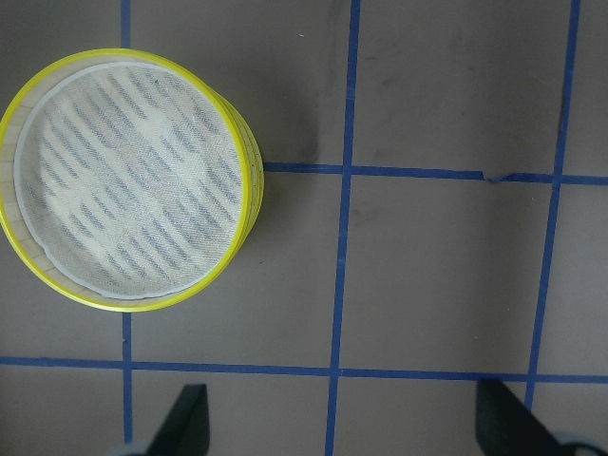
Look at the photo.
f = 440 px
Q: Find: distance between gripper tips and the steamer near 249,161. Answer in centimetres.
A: 24.6
